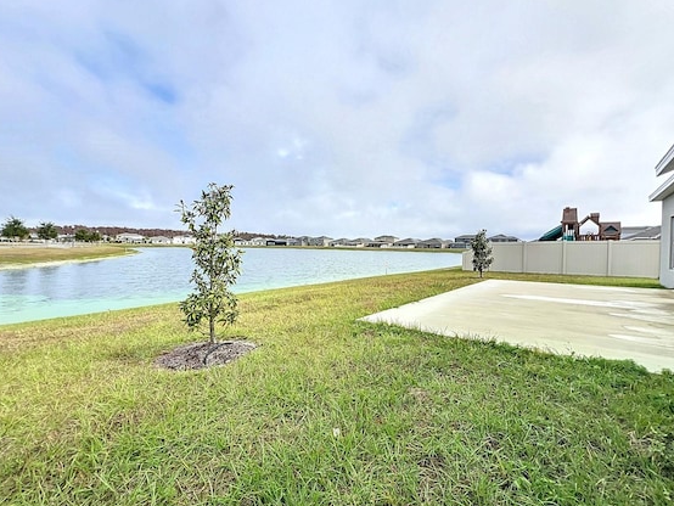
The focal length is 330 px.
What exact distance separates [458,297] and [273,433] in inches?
262

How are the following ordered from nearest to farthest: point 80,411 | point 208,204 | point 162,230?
point 80,411, point 208,204, point 162,230

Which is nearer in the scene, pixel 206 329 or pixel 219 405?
pixel 219 405

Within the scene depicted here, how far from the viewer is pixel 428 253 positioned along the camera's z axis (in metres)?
45.5

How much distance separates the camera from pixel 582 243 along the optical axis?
1468cm

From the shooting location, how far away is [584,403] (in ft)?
8.38

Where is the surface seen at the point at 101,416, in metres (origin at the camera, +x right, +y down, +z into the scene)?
(-1.83, 1.28, 2.67)

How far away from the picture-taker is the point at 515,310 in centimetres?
615

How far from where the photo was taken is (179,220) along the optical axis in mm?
4066

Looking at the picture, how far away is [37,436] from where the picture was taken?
2455 millimetres

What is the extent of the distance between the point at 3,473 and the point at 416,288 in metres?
9.15

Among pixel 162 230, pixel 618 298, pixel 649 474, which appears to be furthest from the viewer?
pixel 162 230

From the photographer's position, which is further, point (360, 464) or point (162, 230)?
point (162, 230)

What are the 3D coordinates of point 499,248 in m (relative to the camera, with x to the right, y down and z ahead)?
(8.90, -0.22, 17.45)

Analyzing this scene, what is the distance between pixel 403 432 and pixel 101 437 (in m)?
2.12

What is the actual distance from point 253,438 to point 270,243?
73.0 m

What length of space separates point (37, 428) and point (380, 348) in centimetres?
313

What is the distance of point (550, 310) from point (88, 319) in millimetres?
9343

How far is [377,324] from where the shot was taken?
528 centimetres

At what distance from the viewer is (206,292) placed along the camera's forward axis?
411 cm

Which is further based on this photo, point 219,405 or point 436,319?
point 436,319

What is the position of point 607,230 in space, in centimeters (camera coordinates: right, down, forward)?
(2144, -176, 2481)

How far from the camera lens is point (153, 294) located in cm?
1281
